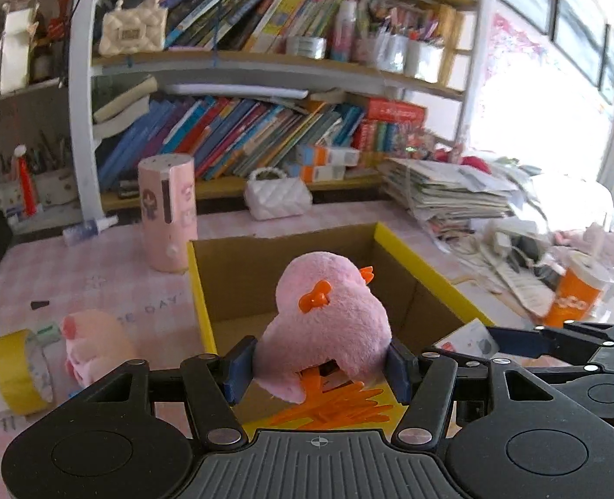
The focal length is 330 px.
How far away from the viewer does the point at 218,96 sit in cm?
62.2

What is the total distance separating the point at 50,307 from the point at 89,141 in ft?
0.989

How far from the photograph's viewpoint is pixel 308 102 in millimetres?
732

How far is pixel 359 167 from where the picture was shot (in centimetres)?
84.1

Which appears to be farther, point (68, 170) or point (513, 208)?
point (513, 208)

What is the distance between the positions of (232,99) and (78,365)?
0.588 metres

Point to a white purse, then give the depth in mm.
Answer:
(278, 195), 638 mm

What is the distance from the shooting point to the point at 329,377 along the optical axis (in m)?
0.115

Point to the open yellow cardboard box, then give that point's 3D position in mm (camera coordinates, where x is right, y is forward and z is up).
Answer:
[433, 276], at (133, 324, -28)

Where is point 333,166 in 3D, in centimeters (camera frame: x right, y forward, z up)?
(6.2, 76.1, 19.7)

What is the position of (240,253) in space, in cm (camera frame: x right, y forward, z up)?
(-7.3, 35.3, -0.4)

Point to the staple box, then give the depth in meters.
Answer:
(468, 341), 0.191 meters

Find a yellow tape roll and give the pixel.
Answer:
(19, 372)

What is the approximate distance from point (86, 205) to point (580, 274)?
2.799 ft

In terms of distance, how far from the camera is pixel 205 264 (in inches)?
13.48

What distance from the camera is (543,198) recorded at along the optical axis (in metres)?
1.310

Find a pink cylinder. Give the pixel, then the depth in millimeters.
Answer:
(170, 213), 417 millimeters

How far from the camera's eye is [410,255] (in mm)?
358

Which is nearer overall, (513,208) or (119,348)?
(119,348)

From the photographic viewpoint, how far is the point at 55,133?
1.965 feet

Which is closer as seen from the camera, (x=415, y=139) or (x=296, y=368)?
(x=296, y=368)

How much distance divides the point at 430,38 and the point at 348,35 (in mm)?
219

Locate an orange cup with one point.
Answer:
(577, 298)
